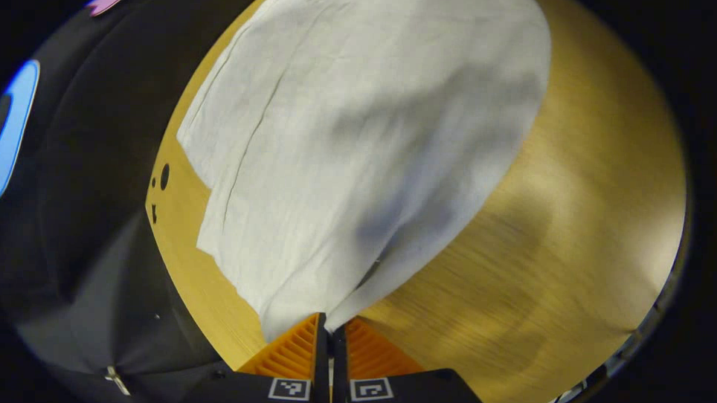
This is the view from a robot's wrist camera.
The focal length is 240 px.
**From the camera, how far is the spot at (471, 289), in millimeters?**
108mm

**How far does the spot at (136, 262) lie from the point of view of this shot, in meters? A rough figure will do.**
0.36m

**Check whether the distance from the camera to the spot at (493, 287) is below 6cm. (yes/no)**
no

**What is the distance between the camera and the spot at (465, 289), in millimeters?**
110mm

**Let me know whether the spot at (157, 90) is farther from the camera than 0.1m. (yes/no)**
yes

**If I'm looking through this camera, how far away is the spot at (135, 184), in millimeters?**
360mm

